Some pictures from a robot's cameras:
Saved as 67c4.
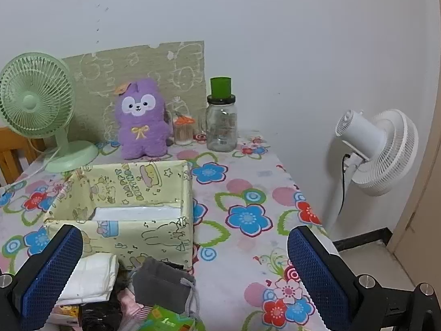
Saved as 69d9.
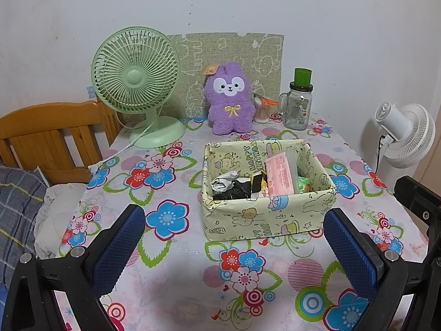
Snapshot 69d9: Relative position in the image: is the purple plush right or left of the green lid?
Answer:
left
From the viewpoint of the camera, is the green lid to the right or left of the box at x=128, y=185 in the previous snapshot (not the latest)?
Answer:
right
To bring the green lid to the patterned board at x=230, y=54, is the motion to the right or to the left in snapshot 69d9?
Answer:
left
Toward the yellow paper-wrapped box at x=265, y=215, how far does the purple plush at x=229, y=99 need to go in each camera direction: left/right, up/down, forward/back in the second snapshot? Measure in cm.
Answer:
right by 5.4, down by 22.3, back by 31.2
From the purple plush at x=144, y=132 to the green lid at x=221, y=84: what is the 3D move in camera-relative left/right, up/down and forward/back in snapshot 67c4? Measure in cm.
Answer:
right by 18.7, up by 11.0, back by 4.7
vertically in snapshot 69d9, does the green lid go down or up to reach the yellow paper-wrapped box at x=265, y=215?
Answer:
down
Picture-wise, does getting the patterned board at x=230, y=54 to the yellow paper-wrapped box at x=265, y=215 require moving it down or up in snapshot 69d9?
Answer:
down
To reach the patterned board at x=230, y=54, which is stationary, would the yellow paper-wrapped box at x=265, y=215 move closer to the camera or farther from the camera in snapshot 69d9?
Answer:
farther
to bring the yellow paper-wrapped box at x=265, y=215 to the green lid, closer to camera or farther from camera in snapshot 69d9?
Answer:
farther
